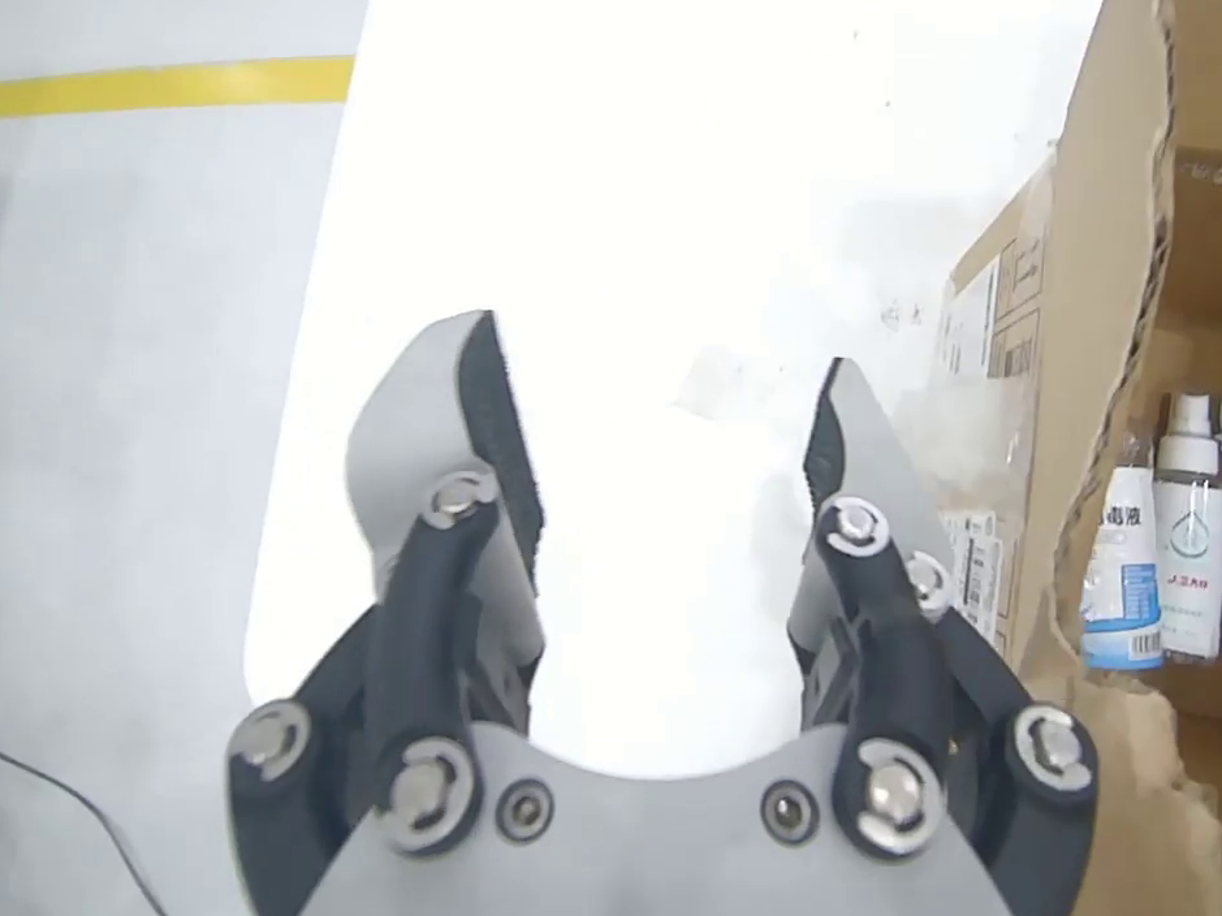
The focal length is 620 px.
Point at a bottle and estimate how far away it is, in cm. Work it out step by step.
Position in the image: (1191, 497)
Opposite edges: (1192, 394), (1192, 660)
Size in pixels = 660 - 394 = 266 px
Physical size ~ 13.4 cm
Distance = focal length * physical size / size in pixels = 620 * 13.4 / 266 = 31.2 cm
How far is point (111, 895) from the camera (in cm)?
100.5
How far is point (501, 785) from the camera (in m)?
0.061
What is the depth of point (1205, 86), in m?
0.195
